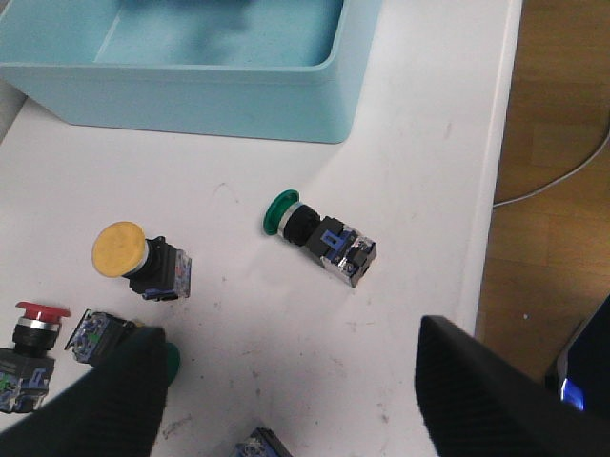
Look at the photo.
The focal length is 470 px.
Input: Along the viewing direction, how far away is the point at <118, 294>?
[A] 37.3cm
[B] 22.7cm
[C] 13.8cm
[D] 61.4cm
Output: A
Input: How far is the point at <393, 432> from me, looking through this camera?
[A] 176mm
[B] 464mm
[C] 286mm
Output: C
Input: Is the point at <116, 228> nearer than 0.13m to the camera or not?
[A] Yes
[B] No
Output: B
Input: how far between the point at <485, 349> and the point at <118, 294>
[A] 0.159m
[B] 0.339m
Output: B
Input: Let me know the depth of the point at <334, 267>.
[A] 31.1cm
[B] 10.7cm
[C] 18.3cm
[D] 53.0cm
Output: A
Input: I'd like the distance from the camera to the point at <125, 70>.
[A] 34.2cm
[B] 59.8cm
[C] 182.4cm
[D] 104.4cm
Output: A
